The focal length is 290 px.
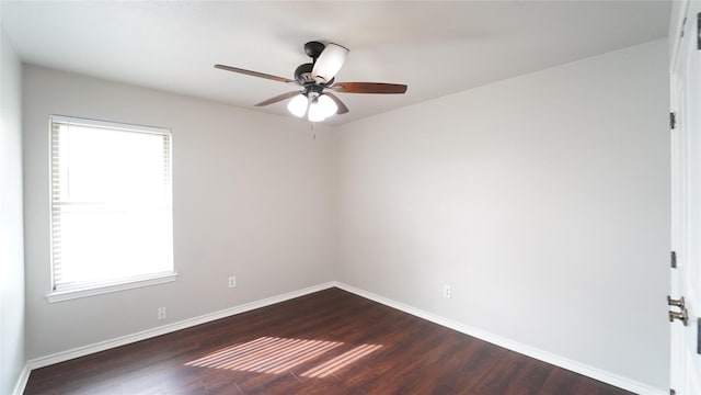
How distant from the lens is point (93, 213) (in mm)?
2650

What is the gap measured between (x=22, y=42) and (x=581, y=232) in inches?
173

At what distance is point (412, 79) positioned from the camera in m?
2.70

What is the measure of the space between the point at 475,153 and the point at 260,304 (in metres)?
3.16

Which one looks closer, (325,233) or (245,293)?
(245,293)

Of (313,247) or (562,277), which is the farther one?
(313,247)

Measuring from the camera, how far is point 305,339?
288cm

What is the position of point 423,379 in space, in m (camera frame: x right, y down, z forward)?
(0.58, 1.43, 2.26)

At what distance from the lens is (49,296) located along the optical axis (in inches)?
95.0

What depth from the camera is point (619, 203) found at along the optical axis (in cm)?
214

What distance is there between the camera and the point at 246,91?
3.00 metres

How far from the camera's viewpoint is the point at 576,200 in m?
2.33

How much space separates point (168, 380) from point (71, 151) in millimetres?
2144

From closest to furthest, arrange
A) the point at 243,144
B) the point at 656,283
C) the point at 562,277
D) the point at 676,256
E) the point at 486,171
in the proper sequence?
the point at 676,256 < the point at 656,283 < the point at 562,277 < the point at 486,171 < the point at 243,144

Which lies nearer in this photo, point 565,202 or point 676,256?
point 676,256

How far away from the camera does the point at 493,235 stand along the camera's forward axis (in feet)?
9.22

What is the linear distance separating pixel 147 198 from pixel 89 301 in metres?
1.04

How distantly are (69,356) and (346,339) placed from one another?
244 centimetres

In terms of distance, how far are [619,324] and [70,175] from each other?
4.68 metres

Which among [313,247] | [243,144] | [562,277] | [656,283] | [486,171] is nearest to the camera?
[656,283]

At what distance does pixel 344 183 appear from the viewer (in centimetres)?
443

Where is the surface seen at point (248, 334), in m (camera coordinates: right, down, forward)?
(-1.07, 1.42, 2.97)

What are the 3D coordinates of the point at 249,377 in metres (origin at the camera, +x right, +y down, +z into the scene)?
(-0.81, 1.43, 2.27)
